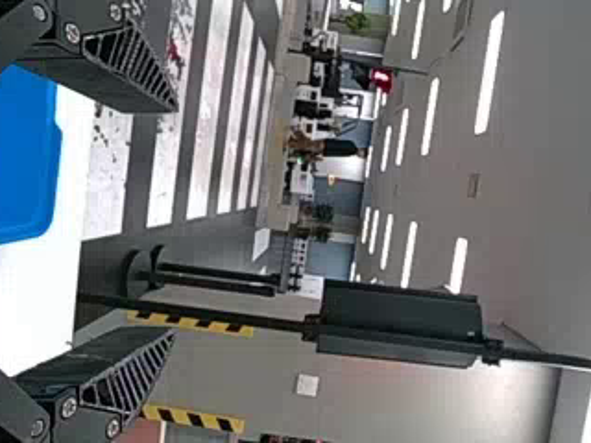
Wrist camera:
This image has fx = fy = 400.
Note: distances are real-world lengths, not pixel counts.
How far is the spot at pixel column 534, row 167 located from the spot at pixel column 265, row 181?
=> 4.42 m.
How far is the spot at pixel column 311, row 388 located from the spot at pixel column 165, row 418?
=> 0.90 m.
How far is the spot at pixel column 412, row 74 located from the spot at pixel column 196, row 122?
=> 6.04 m.
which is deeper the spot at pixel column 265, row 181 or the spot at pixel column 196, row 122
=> The spot at pixel column 265, row 181.
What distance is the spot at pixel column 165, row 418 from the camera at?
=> 2.45 m.
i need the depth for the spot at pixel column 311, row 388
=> 2.37 m.
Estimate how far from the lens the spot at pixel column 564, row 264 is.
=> 2.35 m.
